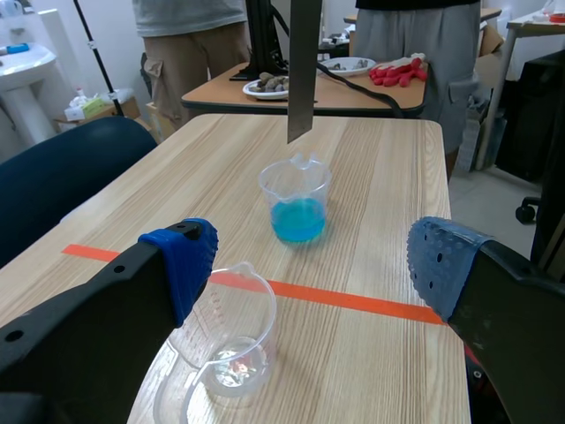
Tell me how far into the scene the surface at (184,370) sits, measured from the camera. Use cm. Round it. 26 cm
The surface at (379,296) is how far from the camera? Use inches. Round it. 15 in
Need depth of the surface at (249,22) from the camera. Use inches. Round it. 40 in
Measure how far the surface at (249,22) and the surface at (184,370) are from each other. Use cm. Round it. 103 cm
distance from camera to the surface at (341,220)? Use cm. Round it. 51 cm
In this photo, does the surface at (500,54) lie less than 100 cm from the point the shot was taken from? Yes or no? No
